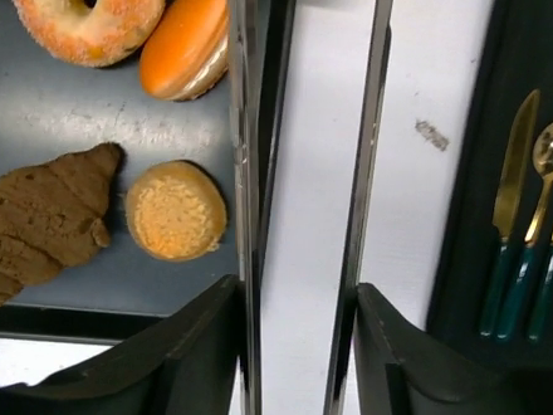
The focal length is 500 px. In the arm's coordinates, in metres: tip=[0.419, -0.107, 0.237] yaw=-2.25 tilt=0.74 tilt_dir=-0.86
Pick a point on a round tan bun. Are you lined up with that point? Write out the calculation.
Round tan bun: pixel (174, 203)
Where the gripper would land, going straight down: (261, 210)
Error right in the image ≈ -0.057 m
Error up in the image ≈ 0.009 m
Image right, in the arm's axes = (cos(yaw), sin(yaw)) = (cos(-2.25), sin(-2.25)) = (-0.628, -0.778)
Image up, in the arm's axes = (-sin(yaw), cos(yaw)) = (0.778, -0.628)
Move = error right * image right + error up * image up = -0.057 * (-0.628, -0.778) + 0.009 * (0.778, -0.628) = (0.043, 0.039) m
Target = tip + move = (0.419, -0.107) + (0.043, 0.039) = (0.462, -0.068) m
Length of the move = sqrt(0.043^2 + 0.039^2) = 0.058 m
Lined up (within 0.02 m)? 0.058 >= 0.02, so no
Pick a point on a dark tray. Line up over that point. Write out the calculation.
Dark tray: pixel (9, 108)
Where the gripper would land, going straight down: (261, 210)
Error right in the image ≈ -0.167 m
Error up in the image ≈ 0.070 m
Image right, in the arm's axes = (cos(yaw), sin(yaw)) = (cos(-2.25), sin(-2.25)) = (-0.628, -0.778)
Image up, in the arm's axes = (-sin(yaw), cos(yaw)) = (0.778, -0.628)
Move = error right * image right + error up * image up = -0.167 * (-0.628, -0.778) + 0.070 * (0.778, -0.628) = (0.159, 0.086) m
Target = tip + move = (0.419, -0.107) + (0.159, 0.086) = (0.578, -0.021) m
Length of the move = sqrt(0.159^2 + 0.086^2) = 0.181 m
Lined up to begin with (within 0.02 m)? 0.181 >= 0.02, so no
